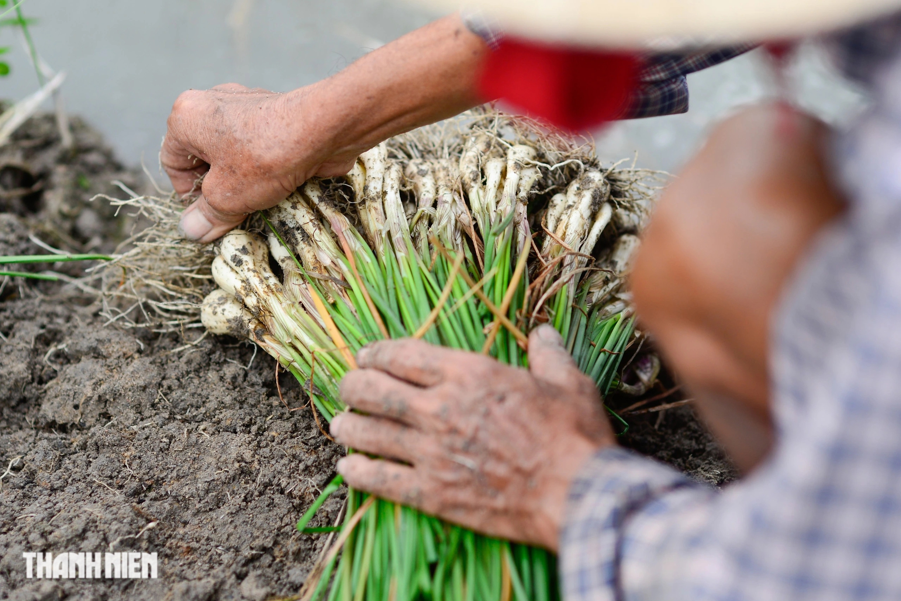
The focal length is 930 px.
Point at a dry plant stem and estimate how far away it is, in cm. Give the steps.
Location: (506, 298)
Opposite edges: (484, 354), (527, 247)
Size in the image = sqrt((527 - 484)^2 + (354 - 247)^2) = 115 px
Actual size: about 8.0 cm
Depth = focal length * actual size / size in the image = 930 * 8.0 / 115 = 64.7 cm
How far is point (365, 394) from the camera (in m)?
0.570
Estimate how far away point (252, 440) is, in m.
0.704
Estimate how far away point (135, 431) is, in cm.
70.6
